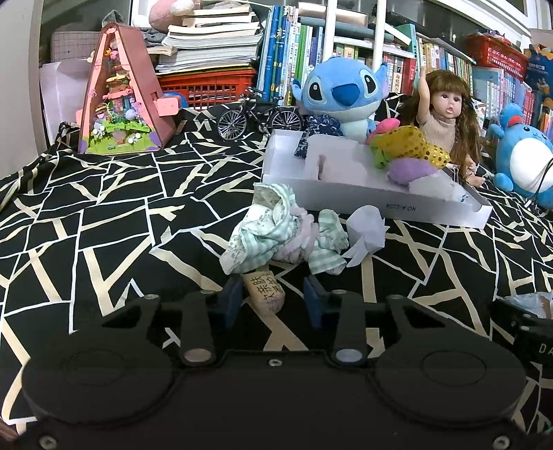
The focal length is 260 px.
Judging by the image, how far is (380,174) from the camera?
371 millimetres

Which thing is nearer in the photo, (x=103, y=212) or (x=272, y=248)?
(x=272, y=248)

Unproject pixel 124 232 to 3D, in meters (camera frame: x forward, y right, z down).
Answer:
(0.207, -0.137, 0.012)

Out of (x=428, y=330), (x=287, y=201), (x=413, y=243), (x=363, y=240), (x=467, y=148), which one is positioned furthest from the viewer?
(x=467, y=148)

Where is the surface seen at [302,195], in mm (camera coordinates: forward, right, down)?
(253, 27, -23)

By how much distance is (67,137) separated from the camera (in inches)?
14.75

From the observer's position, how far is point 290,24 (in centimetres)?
41.7

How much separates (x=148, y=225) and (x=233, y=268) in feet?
0.35

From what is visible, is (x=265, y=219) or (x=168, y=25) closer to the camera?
(x=265, y=219)

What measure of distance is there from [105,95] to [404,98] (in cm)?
60.9

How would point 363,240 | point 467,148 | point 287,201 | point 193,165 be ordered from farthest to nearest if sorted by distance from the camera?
point 467,148
point 193,165
point 363,240
point 287,201

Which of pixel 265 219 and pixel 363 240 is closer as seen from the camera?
pixel 265 219

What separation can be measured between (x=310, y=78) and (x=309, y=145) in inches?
7.46

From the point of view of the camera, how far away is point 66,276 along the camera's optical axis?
0.497 ft

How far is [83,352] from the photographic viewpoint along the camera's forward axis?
49 mm

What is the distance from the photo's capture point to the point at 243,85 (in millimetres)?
462

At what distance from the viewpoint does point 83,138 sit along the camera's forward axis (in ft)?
1.20

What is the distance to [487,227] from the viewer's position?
269 mm

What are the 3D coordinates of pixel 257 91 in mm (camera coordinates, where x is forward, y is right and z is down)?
(473, -35, -253)

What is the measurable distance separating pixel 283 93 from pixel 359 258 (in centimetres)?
42.2

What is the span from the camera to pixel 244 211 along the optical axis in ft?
0.83

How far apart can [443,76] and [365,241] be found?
17.48 inches

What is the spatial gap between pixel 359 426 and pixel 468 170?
563 mm
